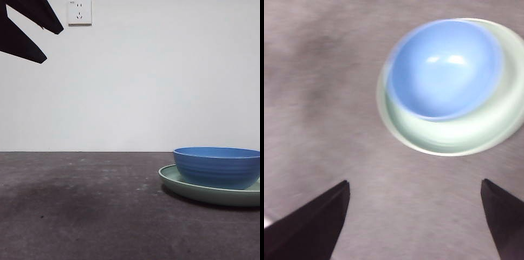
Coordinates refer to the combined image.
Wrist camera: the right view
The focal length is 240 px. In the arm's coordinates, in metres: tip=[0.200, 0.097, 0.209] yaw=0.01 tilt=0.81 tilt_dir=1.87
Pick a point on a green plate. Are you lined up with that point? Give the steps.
Green plate: pixel (508, 114)
Spot straight below the gripper: (460, 214)
Error right in the image ≈ 0.068 m
Error up in the image ≈ 0.118 m
Image right, in the arm's axes = (cos(yaw), sin(yaw)) = (cos(0.01), sin(0.01)) = (1.000, 0.010)
Image up, in the arm's axes = (-sin(yaw), cos(yaw)) = (-0.010, 1.000)
Move = error right * image right + error up * image up = 0.068 * (1.000, 0.010) + 0.118 * (-0.010, 1.000) = (0.067, 0.119) m
Goal = tip + move = (0.200, 0.097) + (0.067, 0.119) = (0.267, 0.216) m
Distance to move = sqrt(0.067^2 + 0.119^2) = 0.137 m
Lined up (within 0.02 m)? 0.137 >= 0.02, so no
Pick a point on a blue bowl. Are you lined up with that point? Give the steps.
Blue bowl: pixel (444, 67)
Spot straight below the gripper: (460, 214)
Error right in the image ≈ -0.009 m
Error up in the image ≈ 0.205 m
Image right, in the arm's axes = (cos(yaw), sin(yaw)) = (cos(0.01), sin(0.01)) = (1.000, 0.010)
Image up, in the arm's axes = (-sin(yaw), cos(yaw)) = (-0.010, 1.000)
Move = error right * image right + error up * image up = -0.009 * (1.000, 0.010) + 0.205 * (-0.010, 1.000) = (-0.011, 0.205) m
Goal = tip + move = (0.200, 0.097) + (-0.011, 0.205) = (0.189, 0.302) m
Distance to move = sqrt((-0.011)^2 + 0.205^2) = 0.205 m
Lined up (within 0.02 m)? 0.205 >= 0.02, so no
